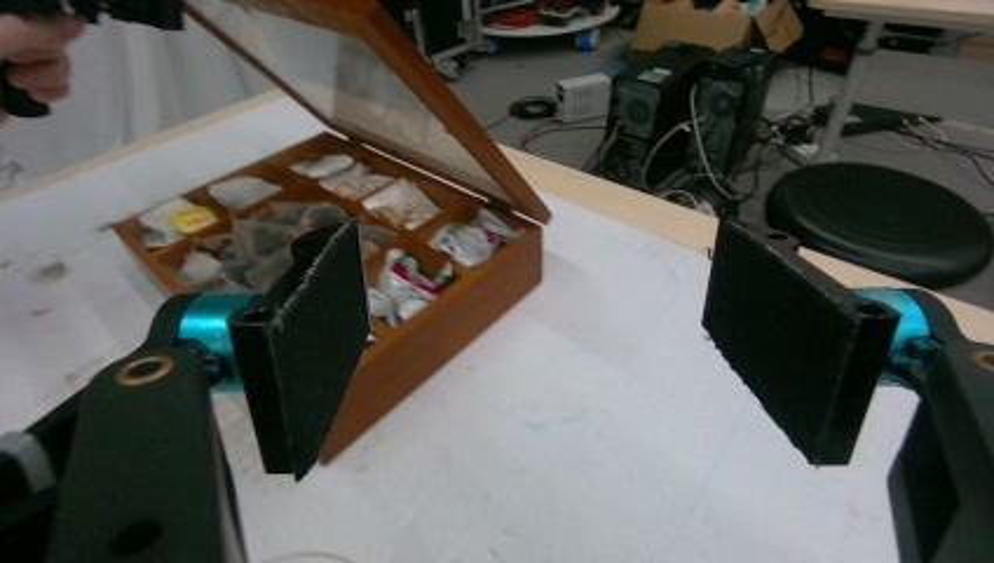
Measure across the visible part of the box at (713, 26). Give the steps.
Actual span ~ 73.6 cm
Edges: (636, 26), (802, 26)
Span in pixels = 802 - 636 = 166 px
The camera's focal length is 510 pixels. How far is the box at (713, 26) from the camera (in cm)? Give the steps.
Distance = focal length * actual span / span in pixels = 510 * 73.6 / 166 = 226.1 cm
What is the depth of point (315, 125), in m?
0.61
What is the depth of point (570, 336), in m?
0.34
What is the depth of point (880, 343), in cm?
7.2
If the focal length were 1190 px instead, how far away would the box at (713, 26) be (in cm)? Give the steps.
Distance = focal length * actual span / span in pixels = 1190 * 73.6 / 166 = 527.6 cm
